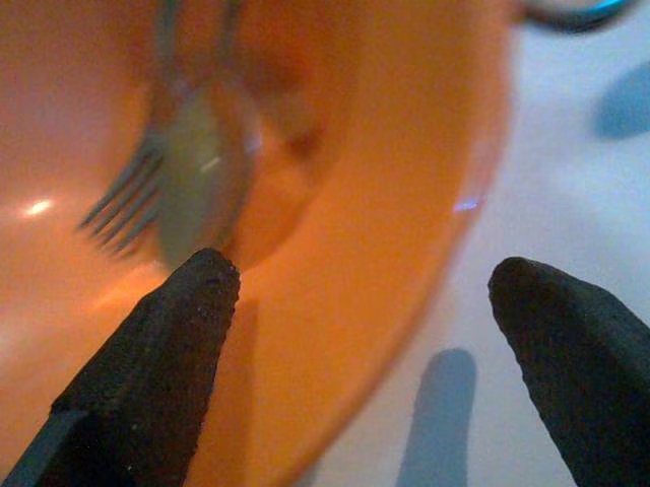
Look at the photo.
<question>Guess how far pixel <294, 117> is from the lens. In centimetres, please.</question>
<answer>14.2</answer>
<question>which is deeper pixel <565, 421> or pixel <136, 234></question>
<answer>pixel <136, 234></answer>
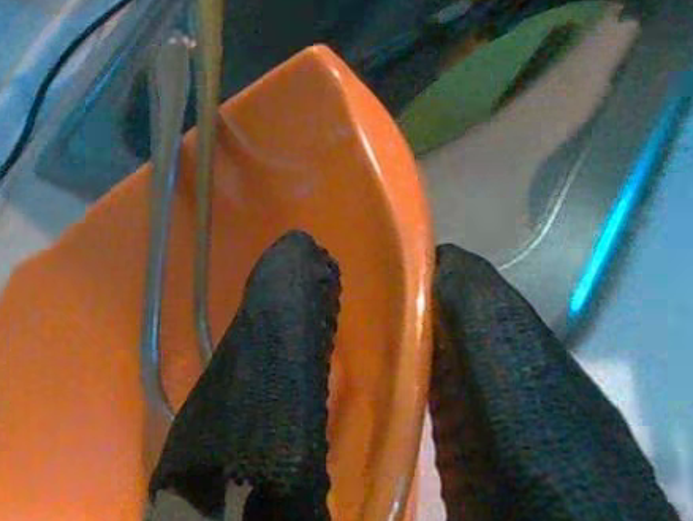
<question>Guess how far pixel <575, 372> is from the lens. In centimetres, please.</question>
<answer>7.0</answer>
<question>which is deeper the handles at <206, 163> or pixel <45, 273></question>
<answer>pixel <45, 273></answer>
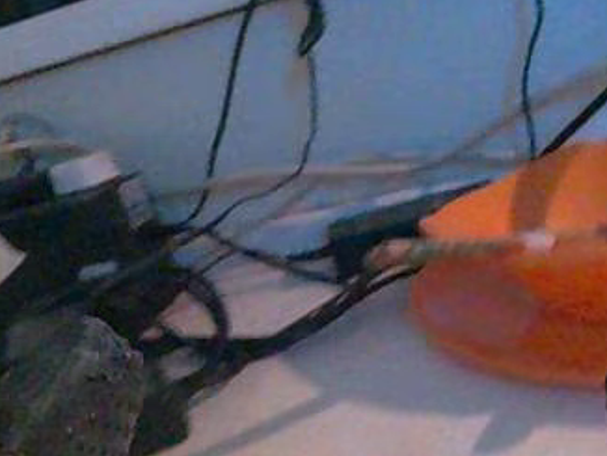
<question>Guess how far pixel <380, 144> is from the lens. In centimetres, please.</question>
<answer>58.0</answer>
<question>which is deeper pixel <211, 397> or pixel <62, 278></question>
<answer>pixel <62, 278></answer>
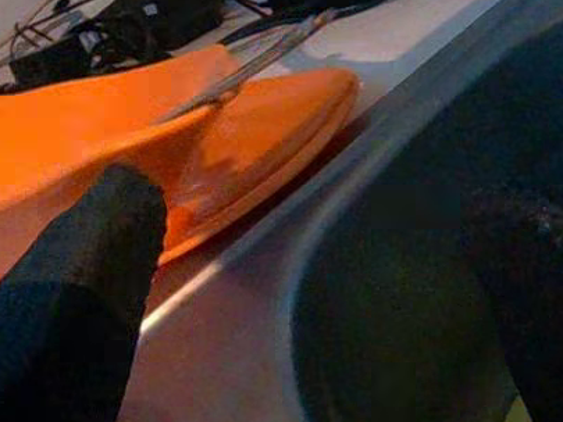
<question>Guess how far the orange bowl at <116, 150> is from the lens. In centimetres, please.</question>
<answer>16.0</answer>
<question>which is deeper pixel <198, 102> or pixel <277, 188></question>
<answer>pixel <277, 188></answer>
